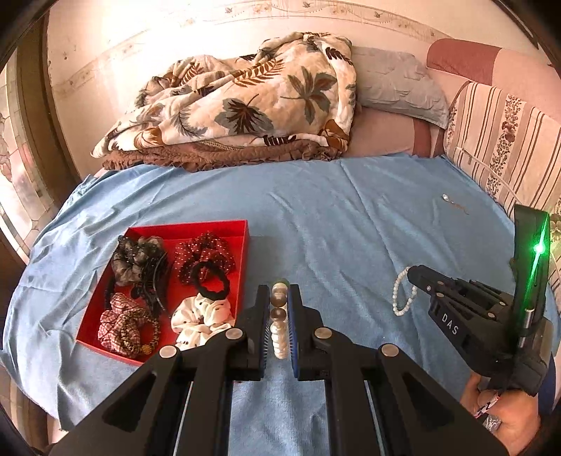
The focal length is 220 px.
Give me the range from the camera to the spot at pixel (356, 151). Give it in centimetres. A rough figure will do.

59 cm.

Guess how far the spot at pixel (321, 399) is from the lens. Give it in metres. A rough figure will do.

About 0.17 m from the camera.

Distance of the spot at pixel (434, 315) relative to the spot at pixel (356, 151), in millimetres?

Somewhere around 580 mm.

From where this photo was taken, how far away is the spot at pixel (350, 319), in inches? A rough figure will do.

Close to 10 in.

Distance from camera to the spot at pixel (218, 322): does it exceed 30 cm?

No.

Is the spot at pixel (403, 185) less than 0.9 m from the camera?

Yes.

